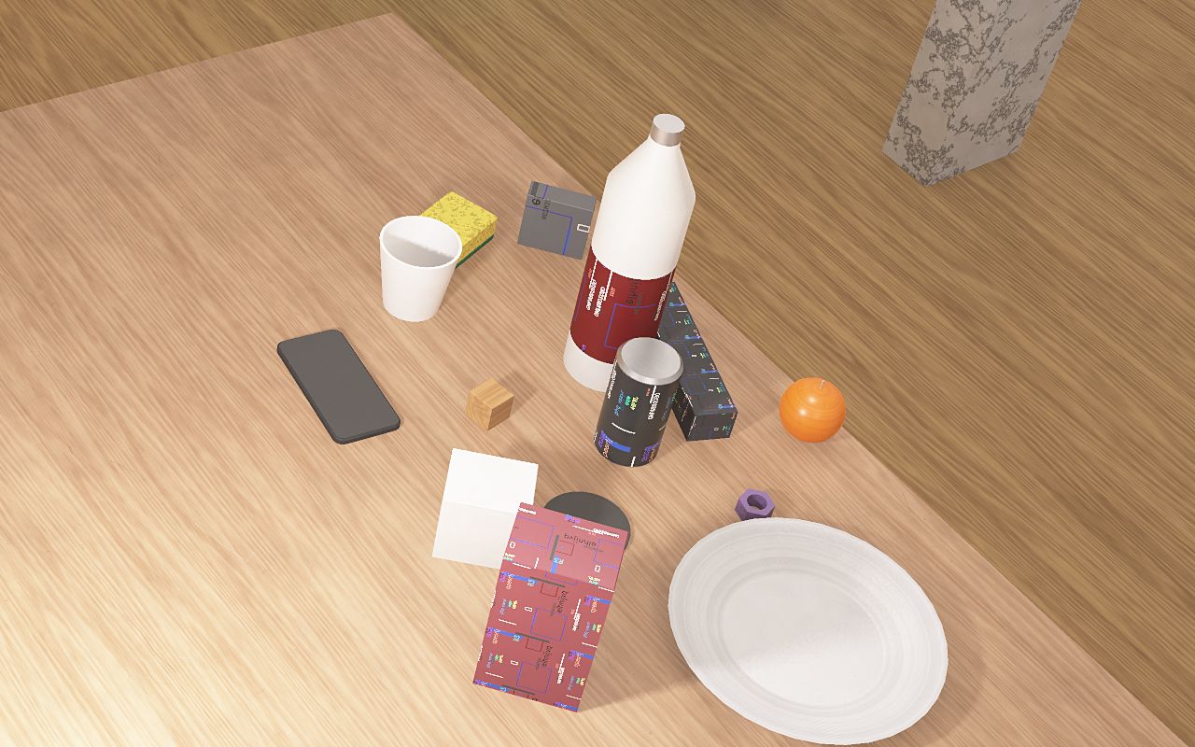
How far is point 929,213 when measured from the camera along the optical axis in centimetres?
385.8

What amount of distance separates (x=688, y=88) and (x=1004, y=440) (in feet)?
3.630

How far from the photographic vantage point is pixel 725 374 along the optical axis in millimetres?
1995

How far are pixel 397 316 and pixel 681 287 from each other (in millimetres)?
331

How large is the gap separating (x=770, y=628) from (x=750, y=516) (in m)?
0.133

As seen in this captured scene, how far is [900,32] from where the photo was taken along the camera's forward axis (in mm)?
4366

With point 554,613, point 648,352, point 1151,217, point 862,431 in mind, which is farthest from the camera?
point 1151,217

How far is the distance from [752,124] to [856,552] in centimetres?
226.4

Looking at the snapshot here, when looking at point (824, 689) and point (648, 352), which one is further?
point (648, 352)

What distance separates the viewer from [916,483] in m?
3.260

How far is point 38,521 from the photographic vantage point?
1672 millimetres

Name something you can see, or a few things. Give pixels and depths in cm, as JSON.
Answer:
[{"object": "bottle", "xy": [631, 253], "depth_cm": 181.5}, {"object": "block", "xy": [489, 403], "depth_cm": 184.6}]

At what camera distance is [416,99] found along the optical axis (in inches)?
88.56

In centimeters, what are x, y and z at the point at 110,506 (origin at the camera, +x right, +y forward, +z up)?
(-44.0, 170.0, -12.0)

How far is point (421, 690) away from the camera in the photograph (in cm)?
161.9

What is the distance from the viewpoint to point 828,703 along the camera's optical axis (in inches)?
66.56

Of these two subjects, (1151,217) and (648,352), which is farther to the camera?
(1151,217)

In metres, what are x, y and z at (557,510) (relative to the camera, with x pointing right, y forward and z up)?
(-0.038, 1.799, -0.131)
